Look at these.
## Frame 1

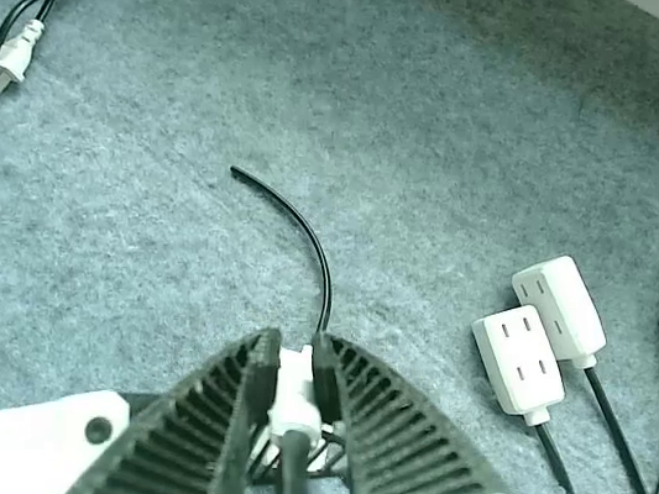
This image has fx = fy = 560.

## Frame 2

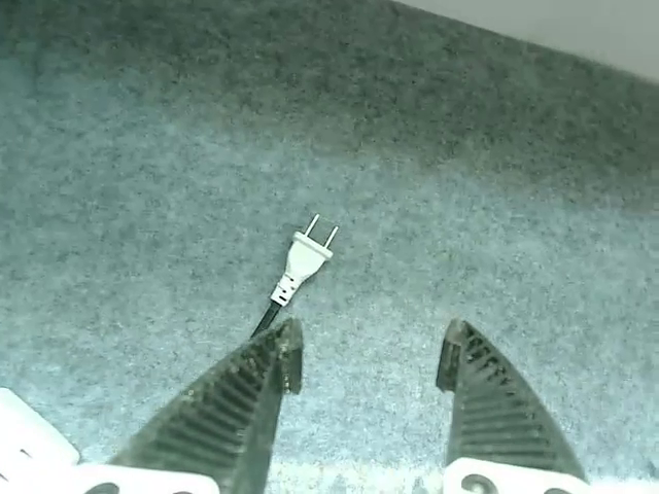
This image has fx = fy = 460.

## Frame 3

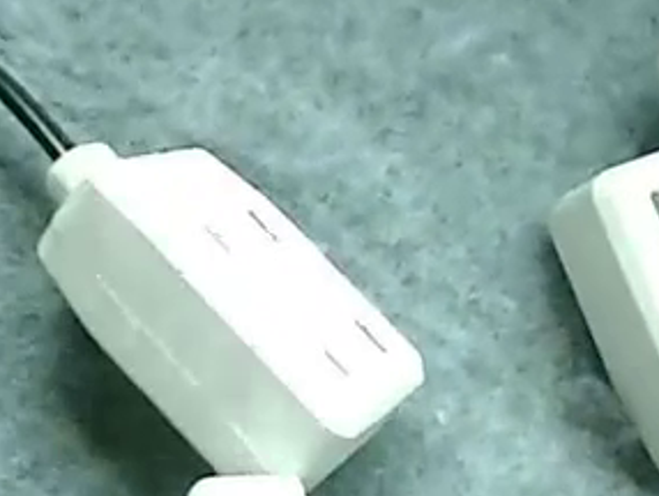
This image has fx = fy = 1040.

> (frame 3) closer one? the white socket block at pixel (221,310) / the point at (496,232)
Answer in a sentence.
Of the white socket block at pixel (221,310) and the point at (496,232), nearest the camera position is the white socket block at pixel (221,310).
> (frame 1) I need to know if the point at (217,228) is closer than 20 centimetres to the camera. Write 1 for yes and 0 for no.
0
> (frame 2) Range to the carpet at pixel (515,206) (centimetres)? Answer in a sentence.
Along the camera's viewing axis, the carpet at pixel (515,206) is 30.5 centimetres out.
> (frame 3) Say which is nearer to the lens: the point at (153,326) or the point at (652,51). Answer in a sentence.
Of the point at (652,51) and the point at (153,326), the one nearer the lens is the point at (153,326).
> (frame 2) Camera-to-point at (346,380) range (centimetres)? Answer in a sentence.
The distance from the camera to the point at (346,380) is 25.4 centimetres.
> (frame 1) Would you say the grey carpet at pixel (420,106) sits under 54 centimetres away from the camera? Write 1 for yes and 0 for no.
1
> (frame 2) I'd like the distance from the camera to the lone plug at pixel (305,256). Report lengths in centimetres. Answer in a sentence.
The camera is separated from the lone plug at pixel (305,256) by 25.0 centimetres.
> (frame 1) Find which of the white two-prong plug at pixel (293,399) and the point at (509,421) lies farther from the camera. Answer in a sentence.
Between the point at (509,421) and the white two-prong plug at pixel (293,399), the one that lies farther from the camera is the point at (509,421).
